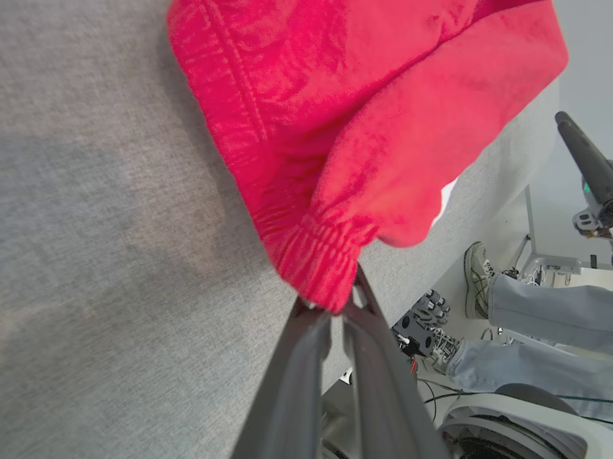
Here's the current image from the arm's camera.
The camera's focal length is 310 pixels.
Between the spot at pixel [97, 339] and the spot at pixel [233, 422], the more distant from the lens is the spot at pixel [233, 422].
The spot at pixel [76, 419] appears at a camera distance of 11.7 centimeters.
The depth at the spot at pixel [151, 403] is 13.5 centimeters.
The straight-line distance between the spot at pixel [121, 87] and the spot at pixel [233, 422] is 16.2 centimeters.
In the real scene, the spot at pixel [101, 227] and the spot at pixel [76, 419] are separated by 7.1 centimeters, point to point.
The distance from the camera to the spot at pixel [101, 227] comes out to 11.7 centimeters.
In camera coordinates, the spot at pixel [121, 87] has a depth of 11.8 centimeters.
